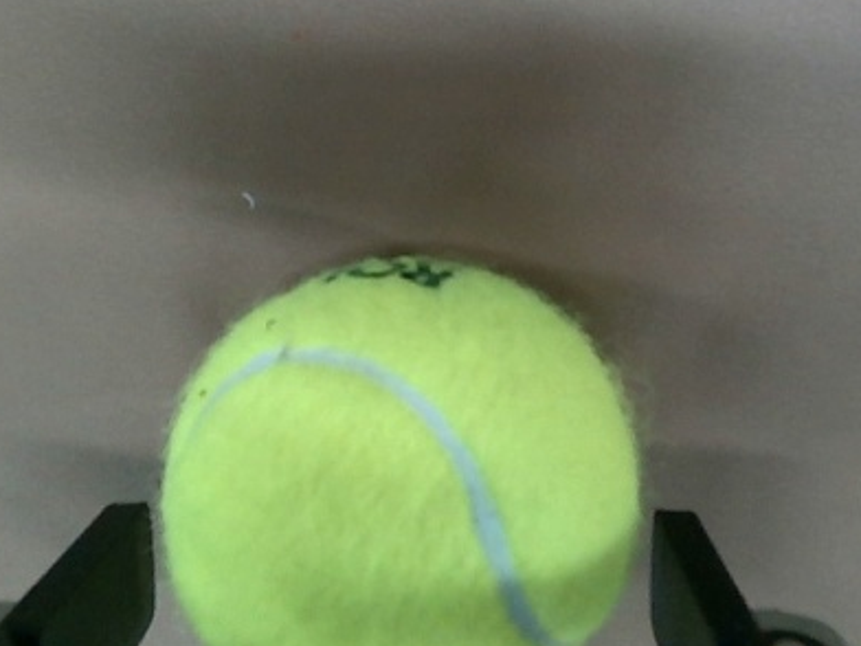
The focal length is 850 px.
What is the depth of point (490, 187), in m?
0.142
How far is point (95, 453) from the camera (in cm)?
16.5
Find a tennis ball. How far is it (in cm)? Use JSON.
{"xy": [400, 508], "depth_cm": 10.5}
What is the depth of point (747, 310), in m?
0.147
